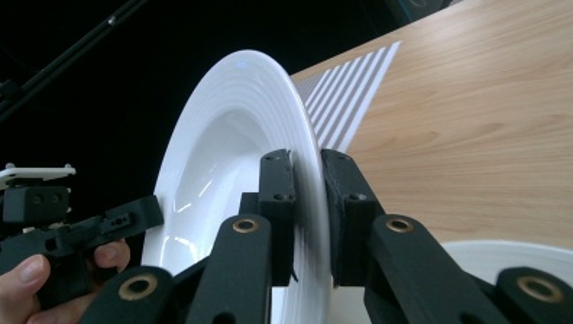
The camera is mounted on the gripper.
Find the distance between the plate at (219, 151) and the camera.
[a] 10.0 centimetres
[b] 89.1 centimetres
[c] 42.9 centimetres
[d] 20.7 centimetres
d
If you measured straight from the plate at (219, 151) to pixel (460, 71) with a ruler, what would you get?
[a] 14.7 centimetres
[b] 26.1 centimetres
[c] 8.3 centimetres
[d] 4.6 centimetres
b
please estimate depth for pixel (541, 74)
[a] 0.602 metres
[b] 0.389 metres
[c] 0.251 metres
c
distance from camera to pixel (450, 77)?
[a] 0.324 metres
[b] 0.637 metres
a
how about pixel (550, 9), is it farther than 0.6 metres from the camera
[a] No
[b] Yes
a
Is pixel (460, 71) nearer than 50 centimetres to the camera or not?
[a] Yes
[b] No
a
